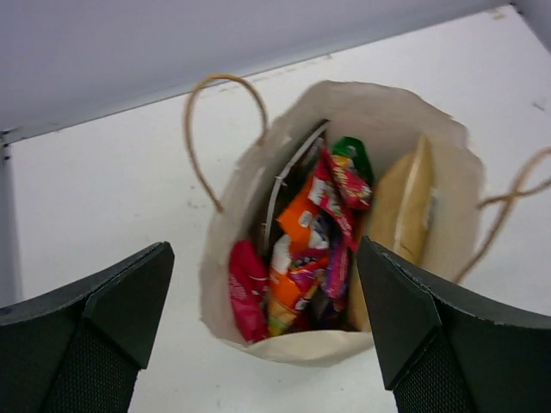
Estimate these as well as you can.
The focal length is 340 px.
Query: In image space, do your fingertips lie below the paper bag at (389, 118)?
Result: yes
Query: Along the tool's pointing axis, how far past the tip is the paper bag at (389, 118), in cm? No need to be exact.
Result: 22 centimeters
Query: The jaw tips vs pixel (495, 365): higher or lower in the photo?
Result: higher
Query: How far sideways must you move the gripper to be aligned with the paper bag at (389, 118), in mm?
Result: right: 122 millimeters
